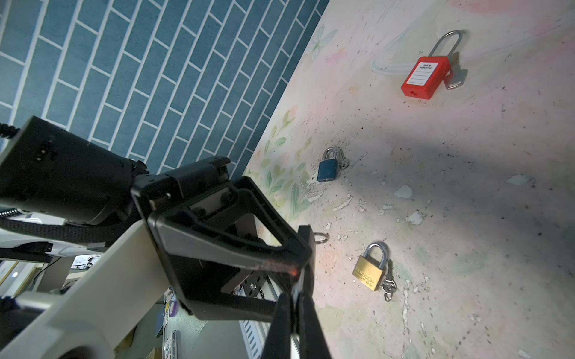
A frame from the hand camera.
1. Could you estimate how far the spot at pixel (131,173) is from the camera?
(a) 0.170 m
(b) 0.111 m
(a)
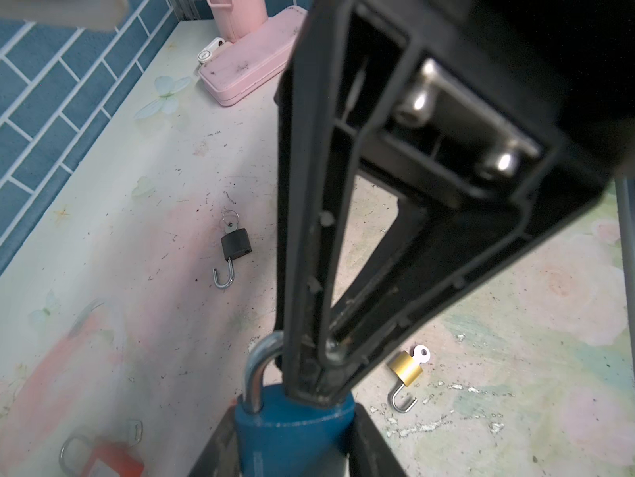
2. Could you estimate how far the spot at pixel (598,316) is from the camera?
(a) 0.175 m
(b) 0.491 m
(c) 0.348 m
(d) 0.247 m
(d)
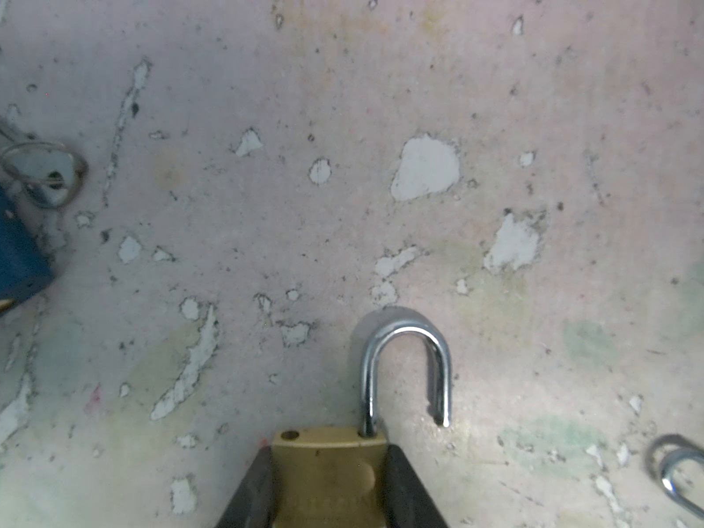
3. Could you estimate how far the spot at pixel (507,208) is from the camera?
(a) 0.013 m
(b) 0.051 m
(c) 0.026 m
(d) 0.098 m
(d)
